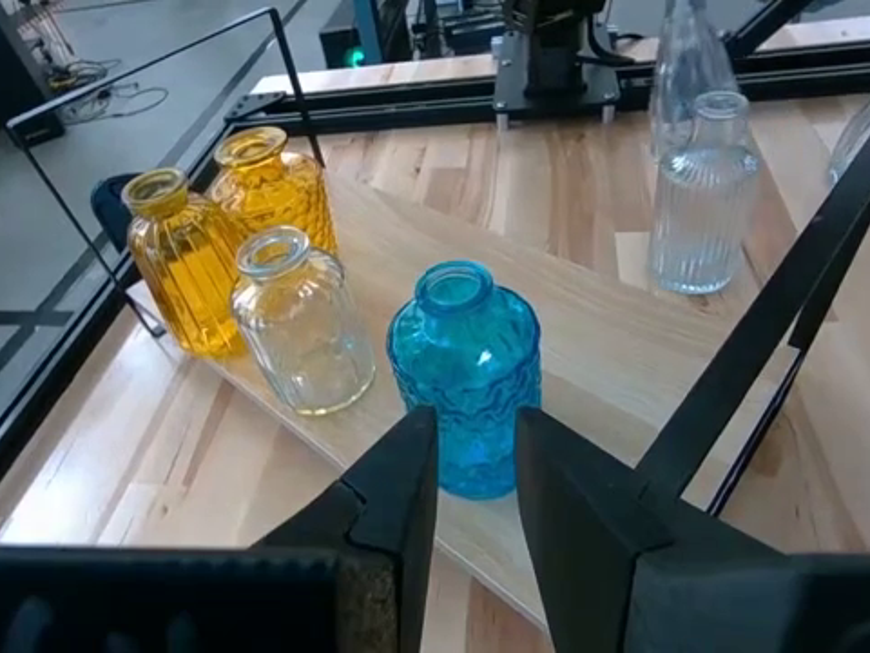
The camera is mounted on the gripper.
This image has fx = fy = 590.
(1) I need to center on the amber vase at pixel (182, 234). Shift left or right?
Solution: Left
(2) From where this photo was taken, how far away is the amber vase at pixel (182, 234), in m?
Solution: 0.325 meters
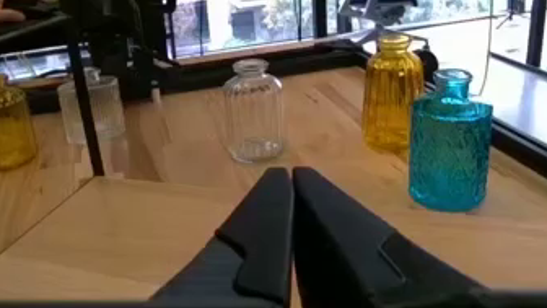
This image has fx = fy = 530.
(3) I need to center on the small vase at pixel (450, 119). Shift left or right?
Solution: Right
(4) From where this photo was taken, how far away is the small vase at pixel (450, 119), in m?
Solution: 0.417 meters
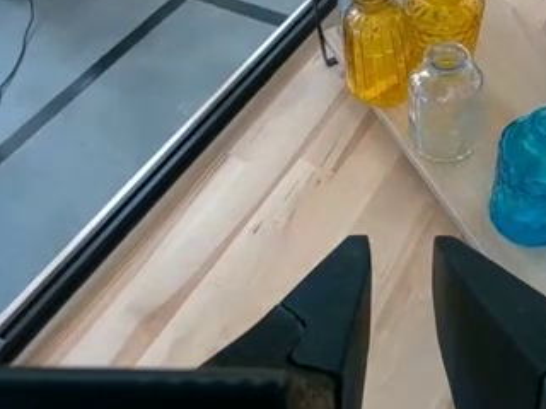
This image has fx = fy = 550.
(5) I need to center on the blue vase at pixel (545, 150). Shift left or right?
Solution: Right
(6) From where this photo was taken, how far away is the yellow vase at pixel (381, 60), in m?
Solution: 0.490 meters
